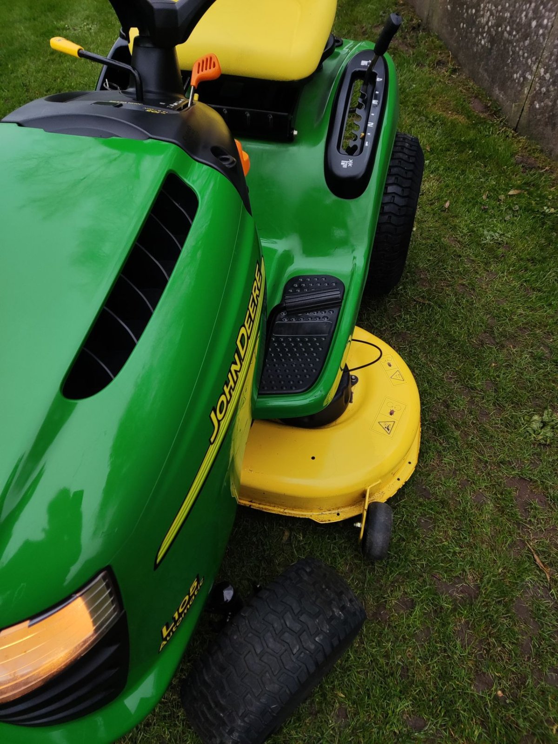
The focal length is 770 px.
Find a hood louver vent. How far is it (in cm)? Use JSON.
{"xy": [134, 292], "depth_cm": 91.7}
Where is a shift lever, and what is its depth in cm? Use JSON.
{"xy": [382, 44], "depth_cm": 150.1}
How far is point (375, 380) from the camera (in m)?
1.535
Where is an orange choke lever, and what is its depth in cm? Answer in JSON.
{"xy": [204, 72], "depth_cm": 111.4}
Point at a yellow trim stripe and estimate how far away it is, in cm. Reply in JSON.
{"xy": [219, 435], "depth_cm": 95.1}
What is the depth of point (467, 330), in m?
1.888
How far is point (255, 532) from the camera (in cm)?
151.3
